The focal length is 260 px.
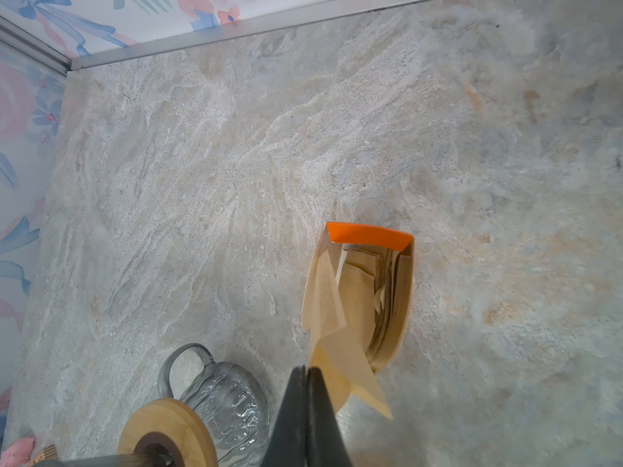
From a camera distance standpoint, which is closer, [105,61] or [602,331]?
[602,331]

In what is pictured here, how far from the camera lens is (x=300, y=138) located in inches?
12.34

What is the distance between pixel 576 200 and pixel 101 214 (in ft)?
1.99

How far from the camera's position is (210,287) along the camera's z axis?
338 millimetres

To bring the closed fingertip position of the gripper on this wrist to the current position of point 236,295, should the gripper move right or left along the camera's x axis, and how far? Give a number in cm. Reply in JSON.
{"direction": "left", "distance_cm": 9.0}

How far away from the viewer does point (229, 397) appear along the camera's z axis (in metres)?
0.27

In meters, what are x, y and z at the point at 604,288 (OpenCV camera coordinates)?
(0.227, 0.040, 0.209)

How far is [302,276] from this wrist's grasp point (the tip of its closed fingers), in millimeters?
202

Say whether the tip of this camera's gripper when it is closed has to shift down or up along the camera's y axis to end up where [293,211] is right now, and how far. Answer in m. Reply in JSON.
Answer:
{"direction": "up", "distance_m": 0.075}

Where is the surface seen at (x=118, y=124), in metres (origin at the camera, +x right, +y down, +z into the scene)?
(-0.327, -0.174, 0.435)

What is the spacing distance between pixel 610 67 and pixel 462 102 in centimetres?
10.6

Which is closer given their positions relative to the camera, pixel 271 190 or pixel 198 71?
pixel 271 190

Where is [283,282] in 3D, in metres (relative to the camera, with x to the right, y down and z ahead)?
(-0.034, 0.054, 0.304)

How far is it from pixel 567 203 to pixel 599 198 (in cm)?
2.0

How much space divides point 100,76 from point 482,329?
676 mm

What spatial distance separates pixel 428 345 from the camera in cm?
24.6

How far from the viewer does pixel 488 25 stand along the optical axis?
0.26 metres

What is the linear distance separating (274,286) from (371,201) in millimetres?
143

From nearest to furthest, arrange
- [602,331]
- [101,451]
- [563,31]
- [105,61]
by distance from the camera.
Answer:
1. [602,331]
2. [563,31]
3. [101,451]
4. [105,61]

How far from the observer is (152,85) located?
16.29 inches

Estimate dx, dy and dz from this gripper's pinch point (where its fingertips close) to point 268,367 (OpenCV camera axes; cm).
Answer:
(-4.6, 9.3, 20.6)

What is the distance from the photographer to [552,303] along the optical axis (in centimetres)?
21.9

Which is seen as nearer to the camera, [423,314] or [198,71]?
[423,314]

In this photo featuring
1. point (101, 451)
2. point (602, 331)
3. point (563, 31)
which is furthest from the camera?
point (101, 451)

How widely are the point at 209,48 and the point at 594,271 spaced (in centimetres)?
49.4

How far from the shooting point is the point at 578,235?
21.8 cm

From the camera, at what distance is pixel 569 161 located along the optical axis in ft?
0.74
